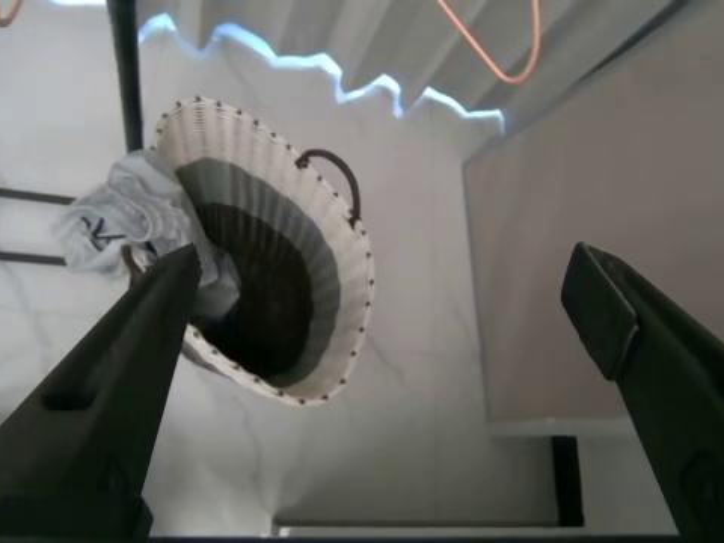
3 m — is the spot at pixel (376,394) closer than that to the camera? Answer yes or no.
yes
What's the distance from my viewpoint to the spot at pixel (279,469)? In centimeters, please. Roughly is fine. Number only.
109
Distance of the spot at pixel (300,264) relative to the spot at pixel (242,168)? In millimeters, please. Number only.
252
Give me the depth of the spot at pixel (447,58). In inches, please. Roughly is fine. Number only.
53
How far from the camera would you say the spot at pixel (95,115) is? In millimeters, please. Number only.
1168
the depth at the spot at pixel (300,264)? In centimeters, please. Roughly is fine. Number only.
107
